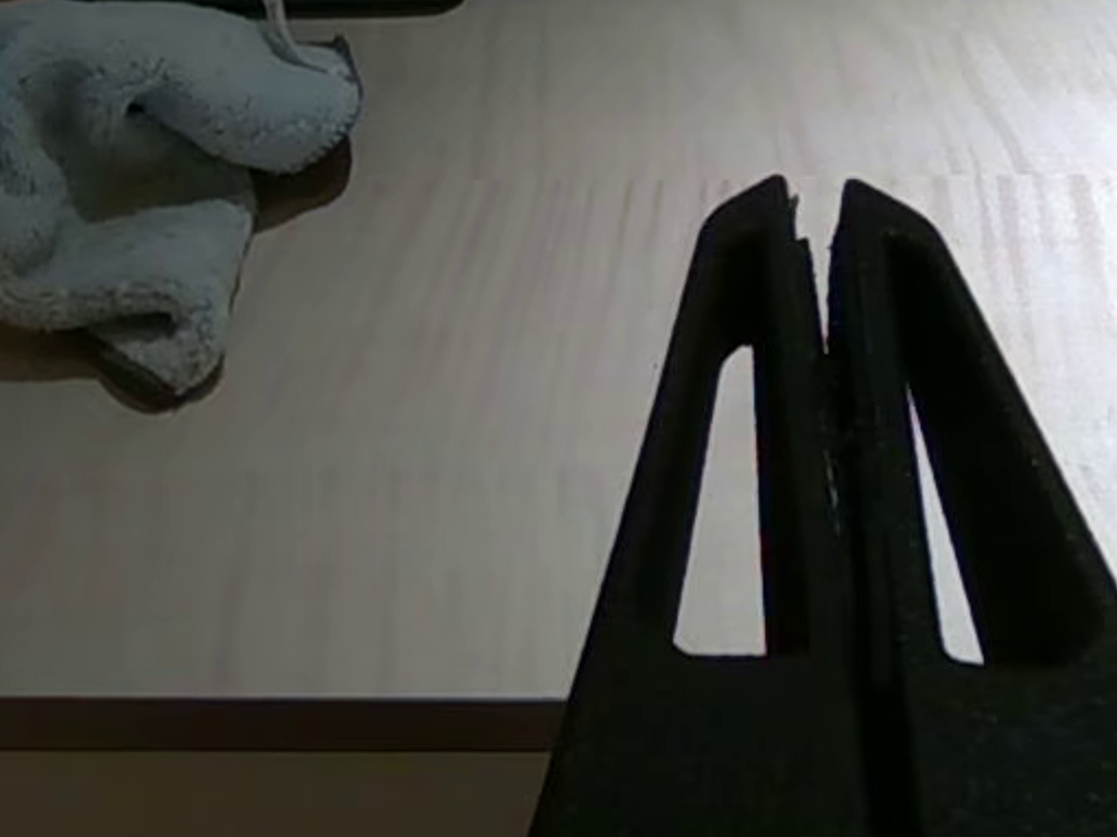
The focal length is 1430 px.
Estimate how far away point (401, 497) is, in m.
0.357
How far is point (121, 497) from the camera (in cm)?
35.7
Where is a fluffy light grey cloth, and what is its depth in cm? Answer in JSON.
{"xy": [95, 110], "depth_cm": 40.0}
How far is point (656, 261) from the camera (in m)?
0.430
